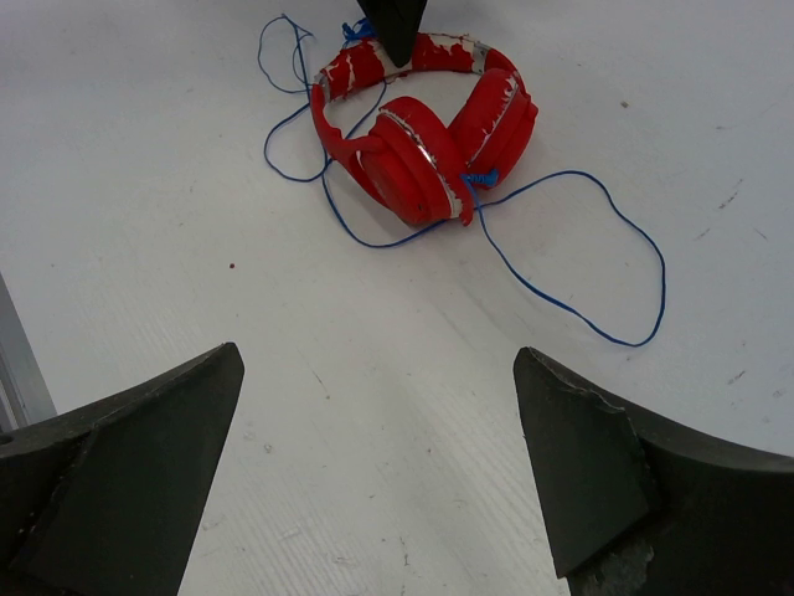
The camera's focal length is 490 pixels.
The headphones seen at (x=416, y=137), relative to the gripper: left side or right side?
Right.
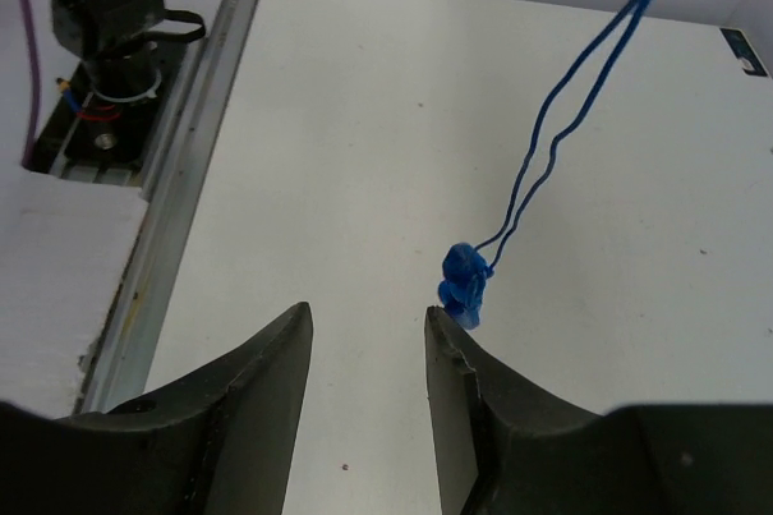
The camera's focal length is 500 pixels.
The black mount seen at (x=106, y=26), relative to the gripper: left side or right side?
Left.
